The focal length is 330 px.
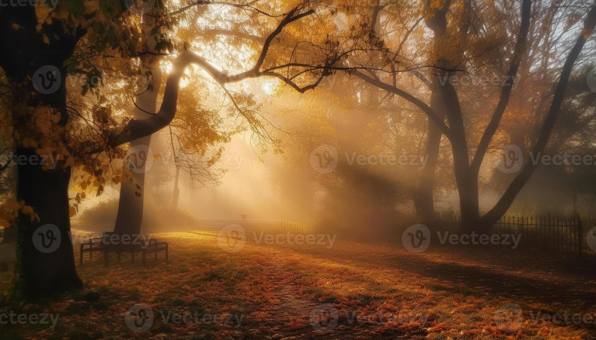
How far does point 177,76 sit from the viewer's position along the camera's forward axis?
887 cm

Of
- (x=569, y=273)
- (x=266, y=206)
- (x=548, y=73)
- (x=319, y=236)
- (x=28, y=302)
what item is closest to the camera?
(x=28, y=302)

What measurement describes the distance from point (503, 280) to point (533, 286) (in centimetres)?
72

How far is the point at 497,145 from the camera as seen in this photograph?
2636 cm

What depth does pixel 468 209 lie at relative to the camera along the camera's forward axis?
622 inches

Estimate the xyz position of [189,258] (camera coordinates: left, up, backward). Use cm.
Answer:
(387, -318, -1167)

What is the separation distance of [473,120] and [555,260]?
16.3 metres

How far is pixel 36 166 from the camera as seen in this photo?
6.30m

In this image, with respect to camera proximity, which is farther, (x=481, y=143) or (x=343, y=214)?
(x=343, y=214)

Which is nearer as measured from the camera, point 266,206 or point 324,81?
point 324,81

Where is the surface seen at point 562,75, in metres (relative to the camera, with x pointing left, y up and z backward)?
(-11.42, 4.10, -14.09)

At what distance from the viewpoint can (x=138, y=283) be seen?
811 cm

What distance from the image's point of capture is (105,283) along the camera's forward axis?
748 centimetres

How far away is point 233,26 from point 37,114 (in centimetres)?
1093

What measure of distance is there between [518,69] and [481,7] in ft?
29.7

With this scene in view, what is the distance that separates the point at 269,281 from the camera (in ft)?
28.9

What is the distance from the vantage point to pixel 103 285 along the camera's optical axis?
738cm

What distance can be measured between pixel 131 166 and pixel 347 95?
13.5 metres

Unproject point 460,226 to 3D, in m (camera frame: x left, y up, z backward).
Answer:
(-8.39, -2.94, -16.86)

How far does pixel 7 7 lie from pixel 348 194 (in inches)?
680

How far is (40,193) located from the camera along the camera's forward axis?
637cm

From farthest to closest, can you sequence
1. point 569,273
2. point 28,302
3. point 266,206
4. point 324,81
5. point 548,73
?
point 266,206 > point 548,73 > point 324,81 > point 569,273 > point 28,302

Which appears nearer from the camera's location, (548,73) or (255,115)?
(255,115)
